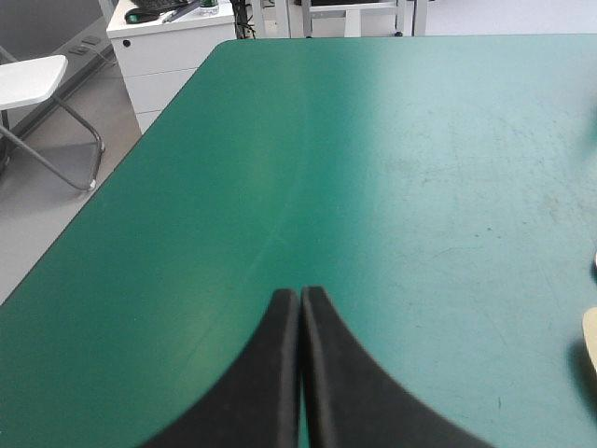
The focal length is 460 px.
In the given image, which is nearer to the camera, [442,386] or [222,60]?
[442,386]

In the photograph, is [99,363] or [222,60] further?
[222,60]

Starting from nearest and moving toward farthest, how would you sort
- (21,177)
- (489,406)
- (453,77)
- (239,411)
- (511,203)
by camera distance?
(239,411) < (489,406) < (511,203) < (453,77) < (21,177)

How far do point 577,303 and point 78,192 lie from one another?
179.1cm

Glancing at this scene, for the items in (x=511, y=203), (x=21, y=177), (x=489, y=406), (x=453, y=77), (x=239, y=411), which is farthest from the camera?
(x=21, y=177)

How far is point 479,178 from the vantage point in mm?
422

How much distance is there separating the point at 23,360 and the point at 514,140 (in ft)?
1.508

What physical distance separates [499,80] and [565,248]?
278mm

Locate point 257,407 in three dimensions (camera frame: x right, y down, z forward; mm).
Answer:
(-5, 30, 68)

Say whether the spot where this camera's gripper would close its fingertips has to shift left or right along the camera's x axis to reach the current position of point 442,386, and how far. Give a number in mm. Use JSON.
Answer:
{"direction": "right", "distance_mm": 86}

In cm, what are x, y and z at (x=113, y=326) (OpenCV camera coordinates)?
(-12.8, 8.9, 32.9)

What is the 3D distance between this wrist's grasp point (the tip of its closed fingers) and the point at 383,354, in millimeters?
194

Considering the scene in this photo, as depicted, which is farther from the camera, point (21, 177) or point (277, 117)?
point (21, 177)

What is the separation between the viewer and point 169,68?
4.977 feet

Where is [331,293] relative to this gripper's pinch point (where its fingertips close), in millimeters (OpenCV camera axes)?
(25, 36, 215)

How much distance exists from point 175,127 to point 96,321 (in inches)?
10.52

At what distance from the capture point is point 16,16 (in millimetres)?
2257

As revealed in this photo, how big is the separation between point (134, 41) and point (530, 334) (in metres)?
1.448

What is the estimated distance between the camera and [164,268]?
0.367 metres

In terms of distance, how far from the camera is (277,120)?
53.0cm

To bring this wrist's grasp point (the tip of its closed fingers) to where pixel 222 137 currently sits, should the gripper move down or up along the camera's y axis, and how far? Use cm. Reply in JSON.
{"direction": "up", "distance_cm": 10.2}

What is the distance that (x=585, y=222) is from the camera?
1.213 ft

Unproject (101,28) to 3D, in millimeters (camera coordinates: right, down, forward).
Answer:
(-1196, -1068, 2879)

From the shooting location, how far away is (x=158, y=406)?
0.281 metres

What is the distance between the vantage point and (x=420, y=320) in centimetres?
31.2

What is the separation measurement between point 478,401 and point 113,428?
0.213m

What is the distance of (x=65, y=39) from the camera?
2643mm
